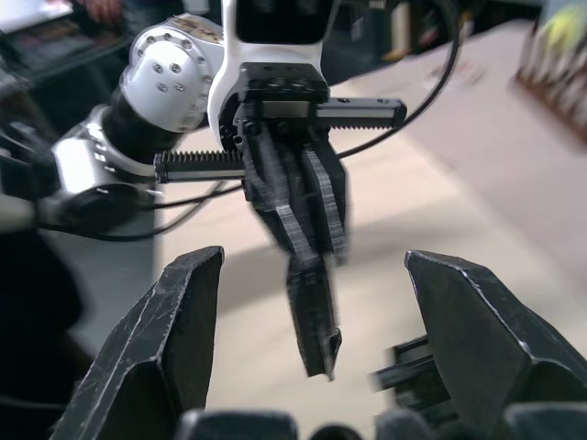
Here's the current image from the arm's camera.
> Could you work out the distance between point x=129, y=75 and point x=171, y=117?
(A) 22 mm
(B) 38 mm
B
> does the camera sit more than 130 mm from point x=201, y=96
(A) No
(B) Yes
B
> Would you say point x=526, y=335 or point x=280, y=200 is farther from the camera?
(A) point x=526, y=335
(B) point x=280, y=200
B
